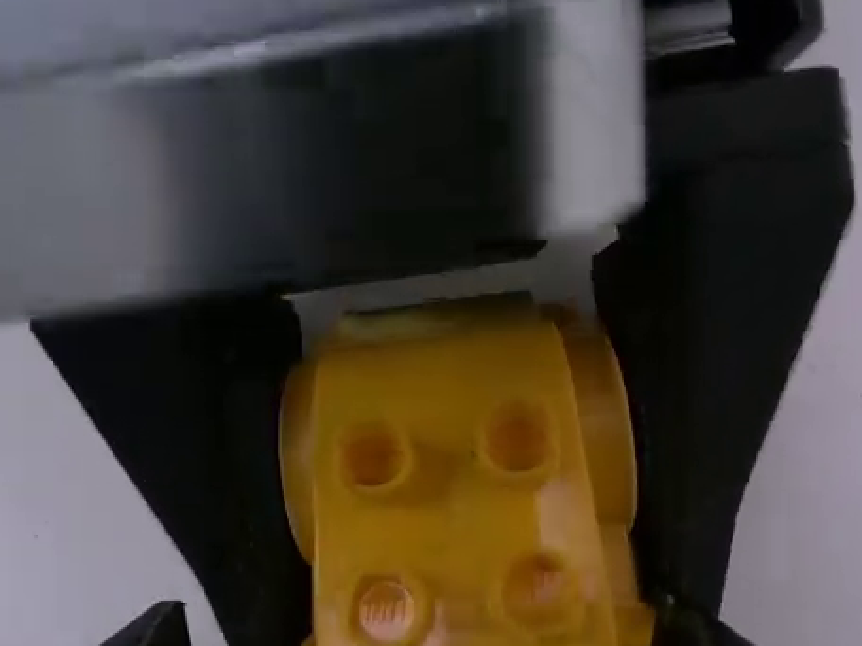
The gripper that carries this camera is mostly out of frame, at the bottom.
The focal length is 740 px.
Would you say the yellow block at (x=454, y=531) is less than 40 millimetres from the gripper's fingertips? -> yes
